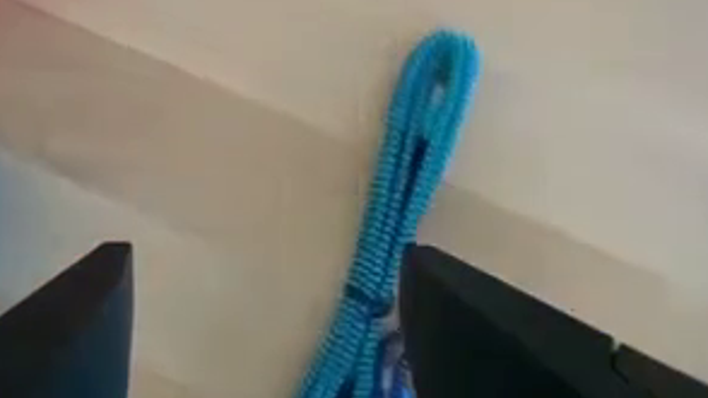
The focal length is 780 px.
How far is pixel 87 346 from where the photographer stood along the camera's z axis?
76mm

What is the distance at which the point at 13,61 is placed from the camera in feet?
0.811

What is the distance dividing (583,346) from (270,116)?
0.183 meters

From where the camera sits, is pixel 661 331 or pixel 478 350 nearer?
pixel 478 350

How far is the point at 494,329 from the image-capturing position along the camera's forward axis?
0.279 ft

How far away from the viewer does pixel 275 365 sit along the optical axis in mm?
257

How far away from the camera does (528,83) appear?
0.256 m

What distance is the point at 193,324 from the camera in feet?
0.837

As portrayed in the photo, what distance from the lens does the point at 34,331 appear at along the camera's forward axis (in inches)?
2.85

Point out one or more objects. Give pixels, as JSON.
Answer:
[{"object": "teal cable", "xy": [393, 235]}]

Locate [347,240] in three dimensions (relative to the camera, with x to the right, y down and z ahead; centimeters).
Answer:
(-0.3, 1.3, 25.7)

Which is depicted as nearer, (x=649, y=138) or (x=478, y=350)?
(x=478, y=350)

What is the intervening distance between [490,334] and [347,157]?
173 mm

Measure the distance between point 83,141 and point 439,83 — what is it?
117 millimetres

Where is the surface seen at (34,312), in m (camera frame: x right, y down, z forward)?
(-0.033, 0.012, 0.077)

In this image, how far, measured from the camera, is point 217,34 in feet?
0.821

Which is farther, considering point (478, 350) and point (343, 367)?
point (343, 367)
